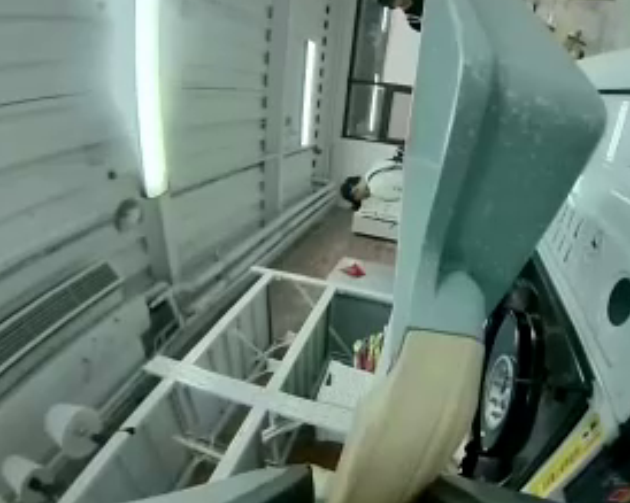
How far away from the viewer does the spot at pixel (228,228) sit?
The spot at pixel (228,228) sits about 3.456 m away.
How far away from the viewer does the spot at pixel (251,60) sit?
The spot at pixel (251,60) sits about 3.222 m away.
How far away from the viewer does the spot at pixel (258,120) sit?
The spot at pixel (258,120) sits about 3.593 m away.
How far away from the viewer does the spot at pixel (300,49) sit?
The spot at pixel (300,49) sits about 3.929 m away.
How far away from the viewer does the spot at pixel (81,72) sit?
The spot at pixel (81,72) sits about 1.694 m away.
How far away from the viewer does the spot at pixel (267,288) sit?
The spot at pixel (267,288) sits about 2.210 m away.
